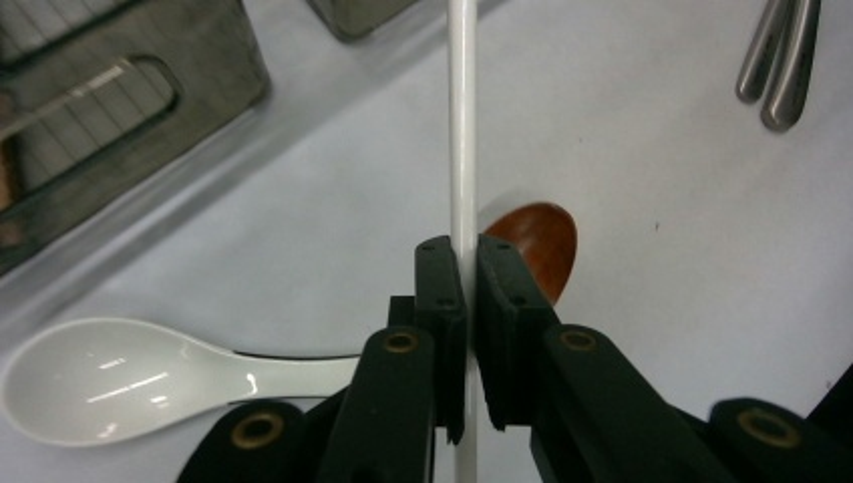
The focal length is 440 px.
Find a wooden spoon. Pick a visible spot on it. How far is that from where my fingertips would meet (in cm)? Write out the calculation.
Where the fingertips would meet: at (463, 270), depth ~ 11.4 cm
Wooden spoon: at (538, 226), depth ~ 17.4 cm
Forward = object depth - fingertip depth = 17.4 - 11.4 = 6.0 cm
Right of the fingertips ~ 3.5 cm
Down from the fingertips ~ -1.4 cm
Distance = sqrt(forward**2 + right**2 + down**2) = sqrt(6.0**2 + 3.5**2 + (-1.4)**2) = 7.1 cm
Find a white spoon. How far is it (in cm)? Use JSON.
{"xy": [107, 377], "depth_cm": 15.8}
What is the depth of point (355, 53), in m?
0.19
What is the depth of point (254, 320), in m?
0.17
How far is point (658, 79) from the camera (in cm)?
21.4
